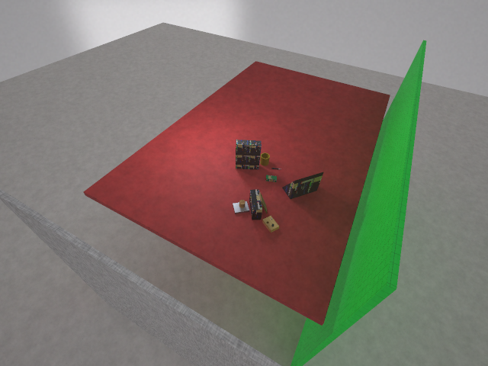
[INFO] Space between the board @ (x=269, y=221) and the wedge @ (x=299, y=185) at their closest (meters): 0.150
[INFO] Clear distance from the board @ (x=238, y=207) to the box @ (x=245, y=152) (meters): 0.225
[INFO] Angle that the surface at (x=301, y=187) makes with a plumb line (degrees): 0
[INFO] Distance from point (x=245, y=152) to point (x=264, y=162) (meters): 0.139
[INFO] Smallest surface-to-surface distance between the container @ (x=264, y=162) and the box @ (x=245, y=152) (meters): 0.013
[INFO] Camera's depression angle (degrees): 47
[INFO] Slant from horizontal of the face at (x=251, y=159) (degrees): 90
